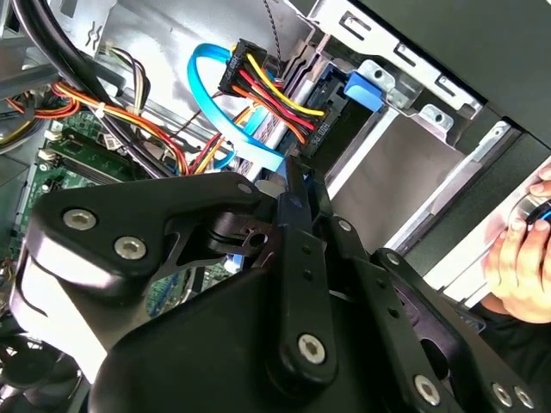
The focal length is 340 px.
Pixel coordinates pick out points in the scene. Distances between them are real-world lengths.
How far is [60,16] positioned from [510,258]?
456mm

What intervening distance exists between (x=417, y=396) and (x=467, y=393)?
0.030 metres

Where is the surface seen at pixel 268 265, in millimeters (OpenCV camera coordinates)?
(-2, 16, 92)

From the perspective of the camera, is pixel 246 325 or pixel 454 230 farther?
pixel 454 230

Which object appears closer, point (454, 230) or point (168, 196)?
point (168, 196)

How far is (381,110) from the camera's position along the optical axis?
0.157 m

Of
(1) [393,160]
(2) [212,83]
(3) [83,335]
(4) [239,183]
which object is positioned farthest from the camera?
(2) [212,83]

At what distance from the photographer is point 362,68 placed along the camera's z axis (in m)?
0.142

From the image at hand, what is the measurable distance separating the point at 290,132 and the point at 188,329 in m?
0.122

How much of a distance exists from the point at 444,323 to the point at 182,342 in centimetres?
7.5

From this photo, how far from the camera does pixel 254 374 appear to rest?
2.44 inches

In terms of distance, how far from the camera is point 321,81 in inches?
6.19

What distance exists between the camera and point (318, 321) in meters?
0.071

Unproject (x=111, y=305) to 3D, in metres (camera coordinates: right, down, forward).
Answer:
(-0.034, 0.021, 0.070)

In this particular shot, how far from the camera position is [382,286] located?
3.71 inches

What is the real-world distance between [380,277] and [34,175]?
34.7 centimetres

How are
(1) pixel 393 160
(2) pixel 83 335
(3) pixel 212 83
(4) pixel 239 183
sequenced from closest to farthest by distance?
1. (2) pixel 83 335
2. (4) pixel 239 183
3. (1) pixel 393 160
4. (3) pixel 212 83

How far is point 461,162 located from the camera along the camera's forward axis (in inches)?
6.12

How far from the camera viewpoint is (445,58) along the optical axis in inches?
4.99

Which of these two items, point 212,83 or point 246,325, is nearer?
point 246,325

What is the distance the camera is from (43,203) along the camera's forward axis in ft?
0.230

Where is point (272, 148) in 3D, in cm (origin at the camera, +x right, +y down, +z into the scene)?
(-0.1, -2.9, 17.3)

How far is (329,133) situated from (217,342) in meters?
0.118
